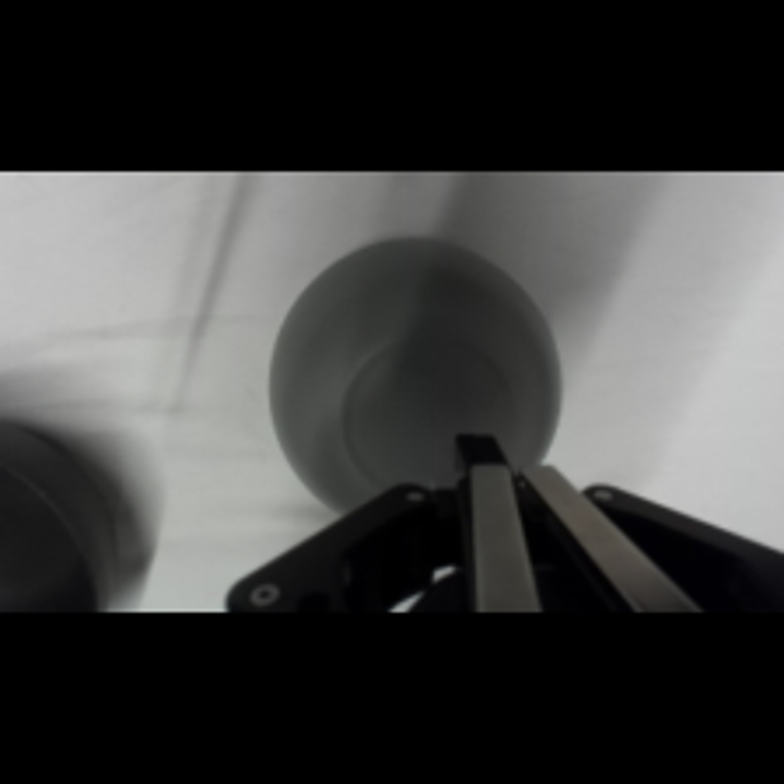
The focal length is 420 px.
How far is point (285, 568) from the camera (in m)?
0.09
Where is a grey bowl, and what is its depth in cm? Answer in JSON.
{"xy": [397, 348], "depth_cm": 19.2}
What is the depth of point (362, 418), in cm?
19.6
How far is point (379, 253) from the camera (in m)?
0.22
